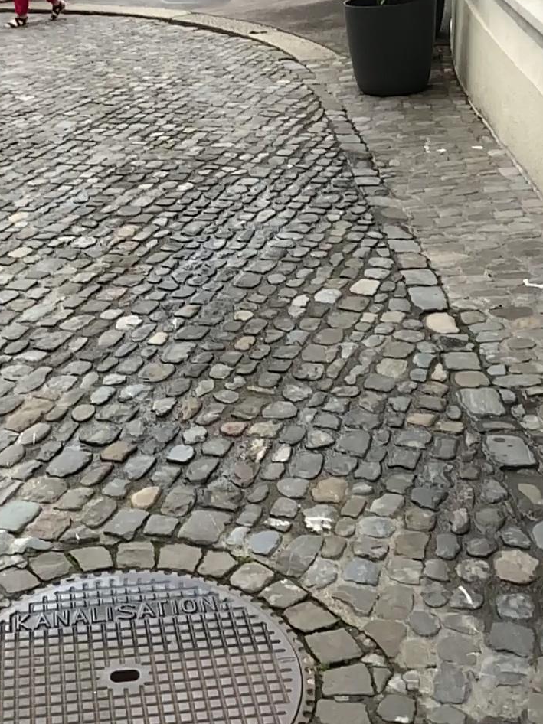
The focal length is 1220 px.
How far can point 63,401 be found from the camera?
357cm

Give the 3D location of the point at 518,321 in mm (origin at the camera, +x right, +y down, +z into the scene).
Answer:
(804, -138, 4091)

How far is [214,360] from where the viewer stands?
12.6 ft

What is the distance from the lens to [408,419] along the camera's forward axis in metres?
3.47

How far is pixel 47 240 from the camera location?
16.0 feet

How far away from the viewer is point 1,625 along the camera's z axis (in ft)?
8.45

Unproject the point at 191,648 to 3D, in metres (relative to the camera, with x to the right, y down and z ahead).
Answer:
(-0.17, 0.58, 2.53)

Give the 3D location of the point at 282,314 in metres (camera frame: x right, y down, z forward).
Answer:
(0.04, -0.16, 4.19)

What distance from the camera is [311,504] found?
3047 mm

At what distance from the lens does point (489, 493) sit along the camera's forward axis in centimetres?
309

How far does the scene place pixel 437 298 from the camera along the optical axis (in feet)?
14.1

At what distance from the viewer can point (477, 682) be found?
2.43 m
